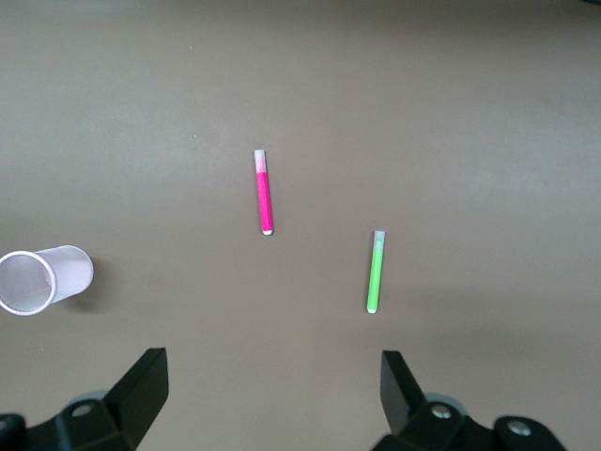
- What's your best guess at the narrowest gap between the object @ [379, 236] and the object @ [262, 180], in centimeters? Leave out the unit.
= 16
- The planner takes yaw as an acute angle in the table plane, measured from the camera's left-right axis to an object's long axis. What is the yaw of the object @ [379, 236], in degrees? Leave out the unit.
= 86
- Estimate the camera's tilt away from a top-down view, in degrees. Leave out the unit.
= 5
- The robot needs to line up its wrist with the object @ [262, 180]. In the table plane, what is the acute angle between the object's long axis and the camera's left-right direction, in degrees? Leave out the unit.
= 84
